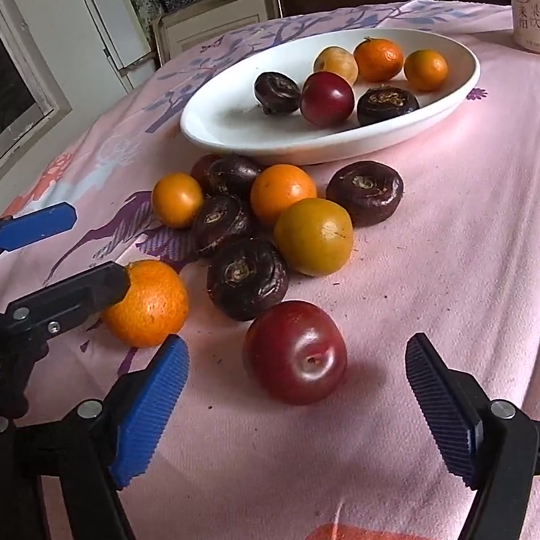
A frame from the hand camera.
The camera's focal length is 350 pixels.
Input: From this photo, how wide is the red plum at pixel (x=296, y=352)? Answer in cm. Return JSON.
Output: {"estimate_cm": 3}
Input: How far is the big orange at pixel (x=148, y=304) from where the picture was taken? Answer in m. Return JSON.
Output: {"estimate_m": 0.15}
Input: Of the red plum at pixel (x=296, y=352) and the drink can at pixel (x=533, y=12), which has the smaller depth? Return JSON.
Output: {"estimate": "red plum"}
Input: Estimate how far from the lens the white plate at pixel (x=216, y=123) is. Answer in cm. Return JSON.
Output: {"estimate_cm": 30}
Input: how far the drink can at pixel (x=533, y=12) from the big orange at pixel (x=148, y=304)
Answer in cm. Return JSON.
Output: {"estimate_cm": 44}
